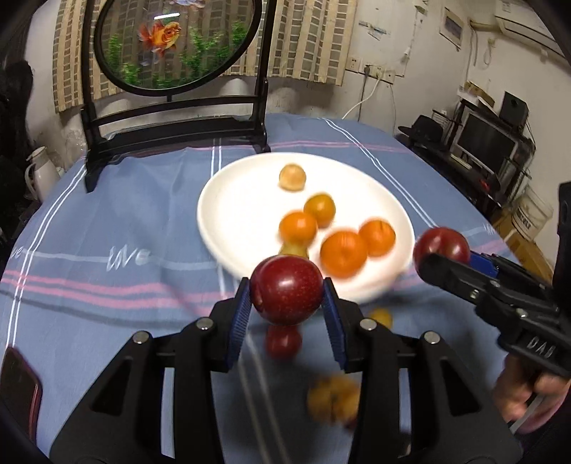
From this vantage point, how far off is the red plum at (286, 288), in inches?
3.7 inches.
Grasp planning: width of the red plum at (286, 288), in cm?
Around 3.5 centimeters across.
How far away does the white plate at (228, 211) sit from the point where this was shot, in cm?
It's about 25.2 centimeters away.
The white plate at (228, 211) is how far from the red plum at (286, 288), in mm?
The distance is about 177 millimeters.
